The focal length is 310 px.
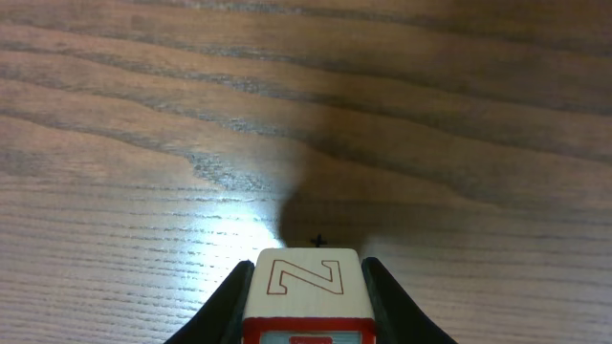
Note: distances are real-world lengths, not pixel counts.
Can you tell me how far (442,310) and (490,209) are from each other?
0.136 ft

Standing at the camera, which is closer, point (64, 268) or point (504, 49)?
point (504, 49)

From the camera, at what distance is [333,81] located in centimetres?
10.5

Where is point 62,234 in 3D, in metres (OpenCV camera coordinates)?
(-0.098, 0.026, 0.125)

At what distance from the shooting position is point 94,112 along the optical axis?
115mm

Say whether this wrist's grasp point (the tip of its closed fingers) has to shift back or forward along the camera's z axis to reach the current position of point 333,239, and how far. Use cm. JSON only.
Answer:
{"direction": "forward", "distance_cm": 1.9}

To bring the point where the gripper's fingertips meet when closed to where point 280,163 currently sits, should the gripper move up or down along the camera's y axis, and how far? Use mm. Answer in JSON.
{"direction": "up", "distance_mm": 37}

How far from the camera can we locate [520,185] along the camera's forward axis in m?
0.105

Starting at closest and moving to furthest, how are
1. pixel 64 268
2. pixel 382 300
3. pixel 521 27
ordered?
pixel 382 300
pixel 521 27
pixel 64 268

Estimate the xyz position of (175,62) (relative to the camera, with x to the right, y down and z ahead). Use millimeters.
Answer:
(-45, -38, 109)

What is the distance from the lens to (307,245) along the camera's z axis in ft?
0.379

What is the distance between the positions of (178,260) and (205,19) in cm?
9.0

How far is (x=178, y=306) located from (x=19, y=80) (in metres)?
0.105

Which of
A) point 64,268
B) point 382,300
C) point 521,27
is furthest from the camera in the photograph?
point 64,268

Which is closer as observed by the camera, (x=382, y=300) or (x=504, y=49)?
(x=382, y=300)

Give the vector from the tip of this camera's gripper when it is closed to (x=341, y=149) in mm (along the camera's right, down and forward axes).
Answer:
(14, -42, 14)

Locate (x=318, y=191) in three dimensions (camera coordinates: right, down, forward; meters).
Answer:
(0.006, 0.008, 0.112)

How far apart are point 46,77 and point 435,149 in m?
0.143

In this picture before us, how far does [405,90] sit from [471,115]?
0.023 metres

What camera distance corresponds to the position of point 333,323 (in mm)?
67

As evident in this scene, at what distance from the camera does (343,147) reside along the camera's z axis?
0.355ft

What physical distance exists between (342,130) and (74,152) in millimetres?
103

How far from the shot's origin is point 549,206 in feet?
0.344

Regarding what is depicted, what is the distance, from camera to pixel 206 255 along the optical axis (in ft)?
0.394

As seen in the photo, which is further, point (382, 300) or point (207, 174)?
point (207, 174)

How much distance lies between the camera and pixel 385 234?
0.112 metres

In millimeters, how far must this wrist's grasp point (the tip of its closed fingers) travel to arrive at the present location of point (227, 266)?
39
